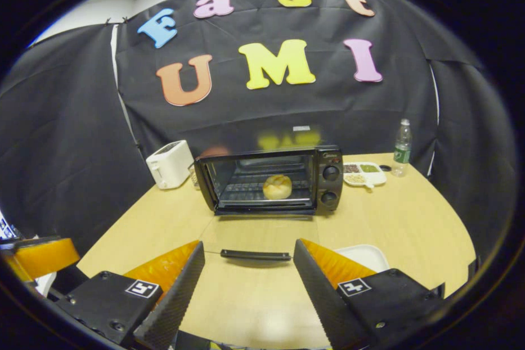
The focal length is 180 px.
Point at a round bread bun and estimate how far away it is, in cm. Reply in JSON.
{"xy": [279, 184], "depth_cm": 45.9}
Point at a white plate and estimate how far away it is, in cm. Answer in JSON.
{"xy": [366, 255], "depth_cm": 27.6}
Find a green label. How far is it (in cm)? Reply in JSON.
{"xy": [399, 153], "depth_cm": 44.5}
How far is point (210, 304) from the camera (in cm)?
25.0
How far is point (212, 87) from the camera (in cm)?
81.7
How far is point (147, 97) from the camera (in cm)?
80.5
